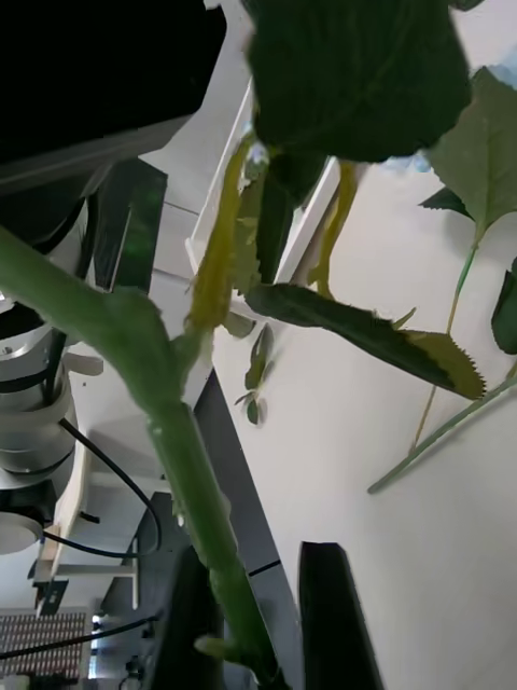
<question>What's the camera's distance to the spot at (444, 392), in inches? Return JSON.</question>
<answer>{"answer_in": 13.7}</answer>
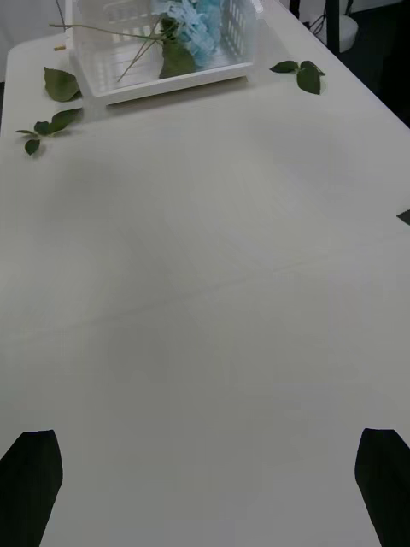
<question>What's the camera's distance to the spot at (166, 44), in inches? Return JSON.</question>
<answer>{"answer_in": 27.2}</answer>
